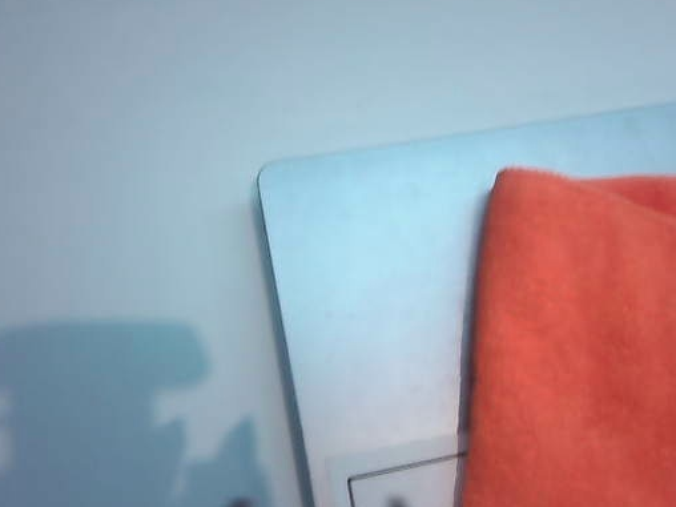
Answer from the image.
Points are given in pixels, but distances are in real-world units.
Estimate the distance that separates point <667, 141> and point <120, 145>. approx 26.2 cm
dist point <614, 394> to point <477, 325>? 5.9 cm
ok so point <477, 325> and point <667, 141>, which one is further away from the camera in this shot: Point <667, 141>.
